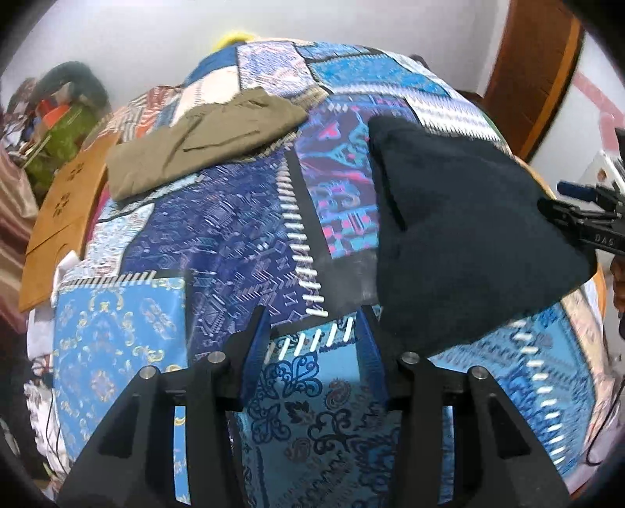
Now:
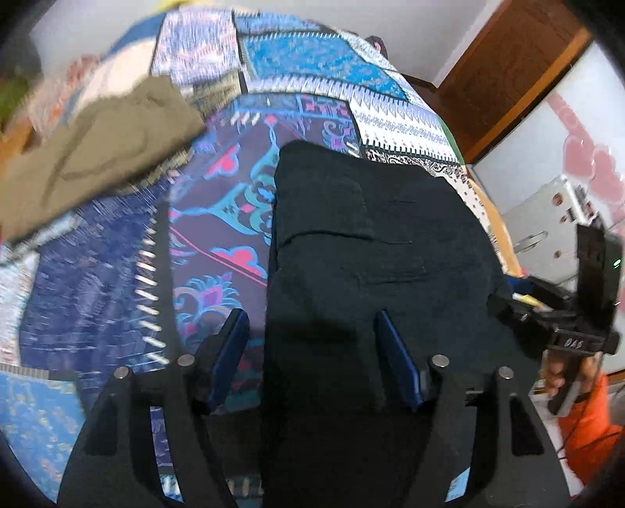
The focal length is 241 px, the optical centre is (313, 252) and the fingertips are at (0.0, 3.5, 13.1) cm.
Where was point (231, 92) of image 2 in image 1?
[319, 95]
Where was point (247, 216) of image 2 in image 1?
[352, 159]
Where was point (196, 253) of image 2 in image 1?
[322, 173]
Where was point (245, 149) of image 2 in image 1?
[342, 125]
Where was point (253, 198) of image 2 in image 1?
[353, 151]
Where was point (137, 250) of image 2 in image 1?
[265, 188]
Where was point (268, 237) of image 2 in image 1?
[369, 169]
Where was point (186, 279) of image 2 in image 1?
[317, 183]
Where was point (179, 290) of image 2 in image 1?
[313, 188]
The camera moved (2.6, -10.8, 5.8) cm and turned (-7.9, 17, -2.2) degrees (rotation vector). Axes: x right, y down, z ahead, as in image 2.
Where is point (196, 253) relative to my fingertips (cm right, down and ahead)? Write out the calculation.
Same point in image 1: (322, 173)
Lens distortion: small
With the camera's turn undone = (322, 173) rotated by (7.9, -17, 2.2) degrees = (251, 130)
Shift in y = 130 - 253 = -123 px
Pixels from centre = 130 - 252 = -122 px
Depth = (focal length * move down - pixels from centre * move ahead) / shift = (241 * (-10.8) - (-122) * 5.8) / (-123) = (-2602.8 - (-707.6)) / (-123) = -1895.2 / (-123) = 15.4 cm
Right of the camera ≈ -8.2 cm
Down from the camera ≈ 0.1 cm
Offset = (right, down, depth) - fingertips = (-8.2, 0.1, 15.4) - (0.0, 3.5, 13.1) = (-8.2, -3.4, 2.3) cm
Between the fingers? no
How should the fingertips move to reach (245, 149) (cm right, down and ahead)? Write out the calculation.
Same point in image 1: (342, 125)
Lens distortion: too large to triangulate
Depth by eye ≈ 19.1 cm
Right of the camera ≈ -5.9 cm
Down from the camera ≈ -8.9 cm
Offset = (right, down, depth) - fingertips = (-5.9, -8.9, 19.1) - (0.0, 3.5, 13.1) = (-5.9, -12.4, 6.0) cm
Between the fingers? no
